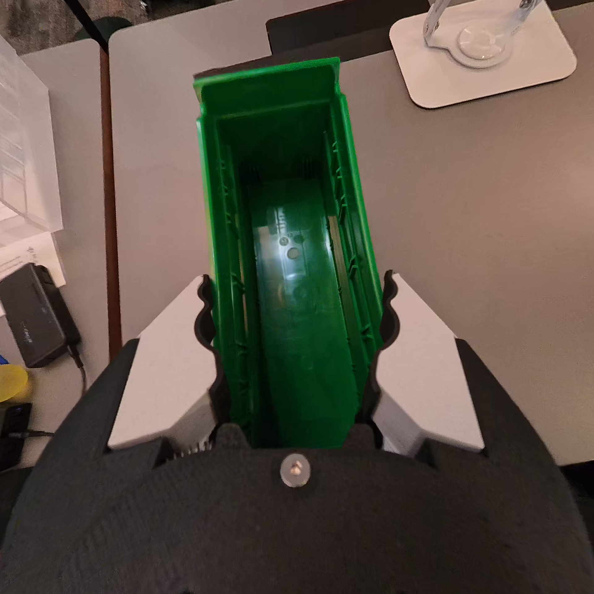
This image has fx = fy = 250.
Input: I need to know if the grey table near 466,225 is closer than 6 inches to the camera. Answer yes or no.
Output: no
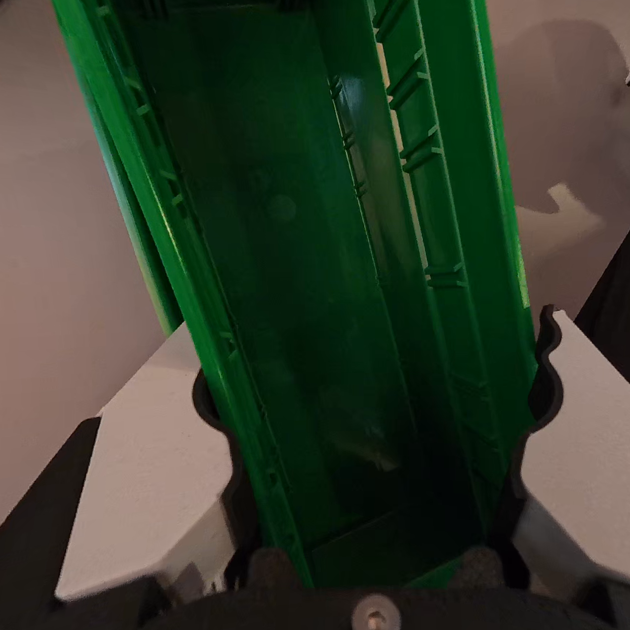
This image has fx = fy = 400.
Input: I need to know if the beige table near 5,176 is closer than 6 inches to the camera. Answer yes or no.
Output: no
